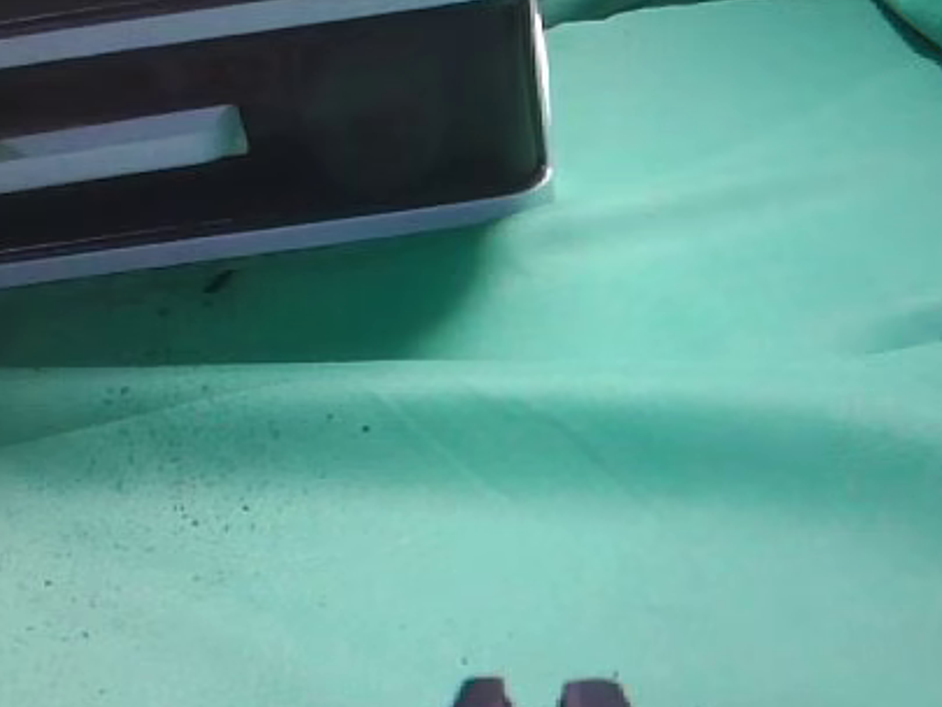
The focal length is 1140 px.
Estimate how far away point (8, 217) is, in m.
0.406
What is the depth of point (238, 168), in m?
0.394
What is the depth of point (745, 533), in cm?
27.8
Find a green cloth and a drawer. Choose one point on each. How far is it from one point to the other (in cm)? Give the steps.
Green cloth: pixel (847, 426), depth ≈ 30.0 cm
Drawer: pixel (382, 124), depth ≈ 38.3 cm
Gap in the image plane ≈ 16.7 cm
Depth gap = 38.3 - 30.0 = 8.3 cm
Straight-line distance = sqrt(gap in the image plane^2 + depth gap^2) = sqrt(16.7^2 + 8.3^2) = 18.6 cm
